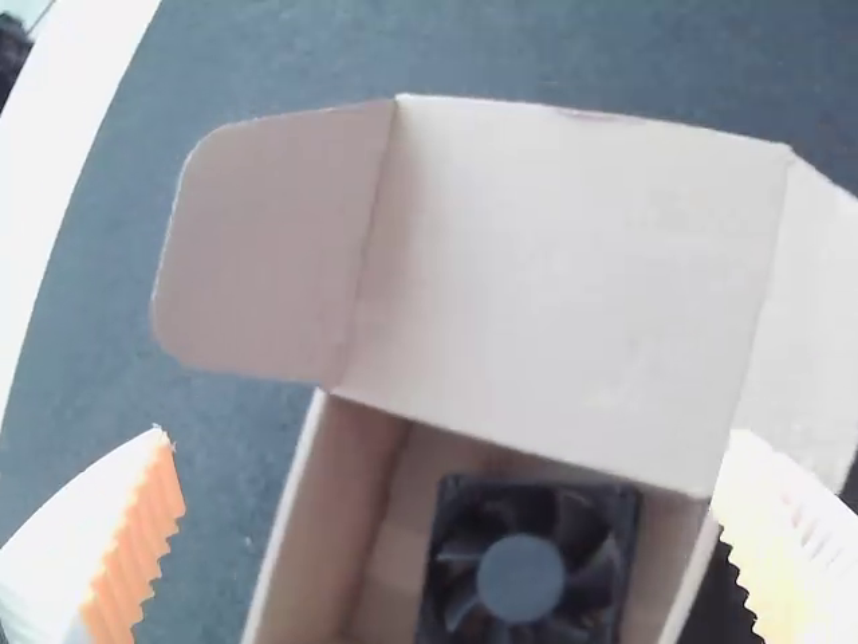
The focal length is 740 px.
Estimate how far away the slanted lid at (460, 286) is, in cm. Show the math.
Actual span ≈ 12.9 cm
Opposite edges: (427, 422), (507, 103)
Span in pixels = √((507 - 427)² + (422 - 103)²) = 329 px
Depth = focal length · actual span / span in pixels = 740 · 12.9 / 329 = 29.0 cm
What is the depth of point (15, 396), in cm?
52.5
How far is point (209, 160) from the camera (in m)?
0.245
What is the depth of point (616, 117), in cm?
26.1
